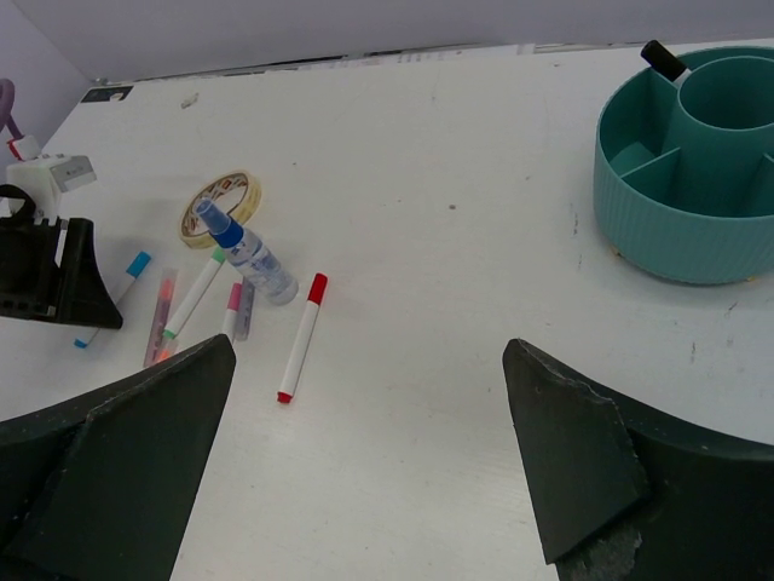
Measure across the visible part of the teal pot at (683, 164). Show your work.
True span ≈ 16.0 cm
Edges: (683, 55), (683, 281)
Span in pixels = 281 − 55 = 226 px
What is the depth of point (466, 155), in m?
0.476
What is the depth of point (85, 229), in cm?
43.6
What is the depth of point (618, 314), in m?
0.352
